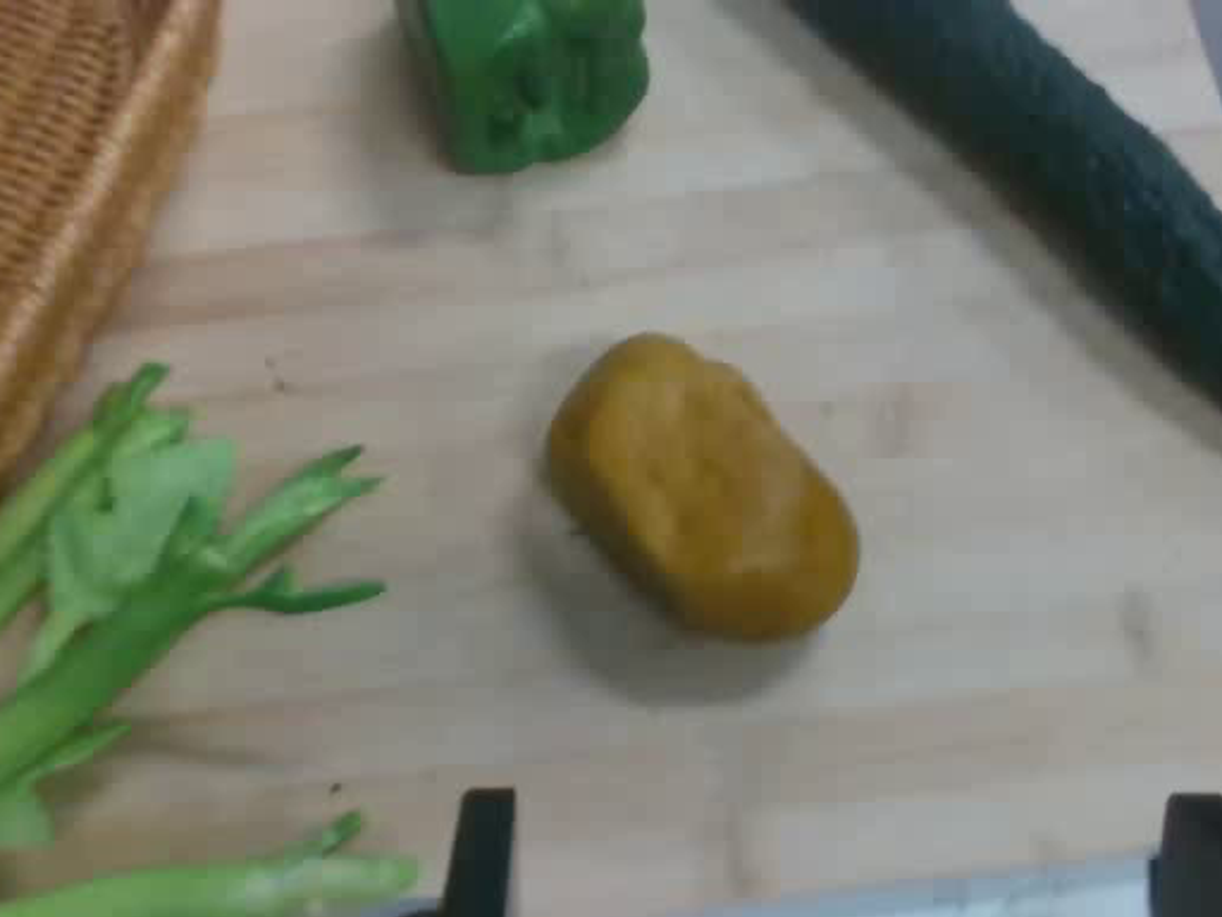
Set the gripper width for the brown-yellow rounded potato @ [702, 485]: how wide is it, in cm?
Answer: Close to 5.6 cm.
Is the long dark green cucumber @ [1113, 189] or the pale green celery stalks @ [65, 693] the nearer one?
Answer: The pale green celery stalks.
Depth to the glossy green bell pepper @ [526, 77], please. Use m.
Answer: Around 0.408 m.
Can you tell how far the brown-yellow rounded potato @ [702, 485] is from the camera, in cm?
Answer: Looks like 36.5 cm.
